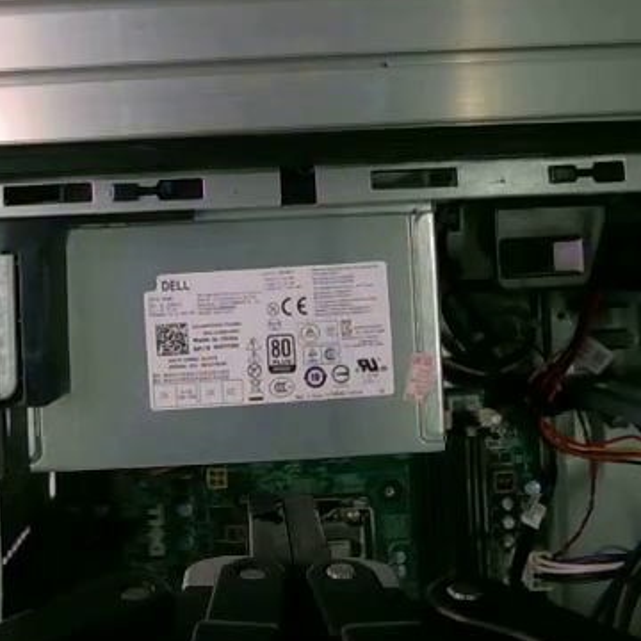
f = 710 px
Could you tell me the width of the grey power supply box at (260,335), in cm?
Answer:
~7.6 cm
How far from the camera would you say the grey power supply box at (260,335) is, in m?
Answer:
~0.222 m
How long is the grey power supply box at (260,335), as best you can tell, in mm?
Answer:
~116 mm
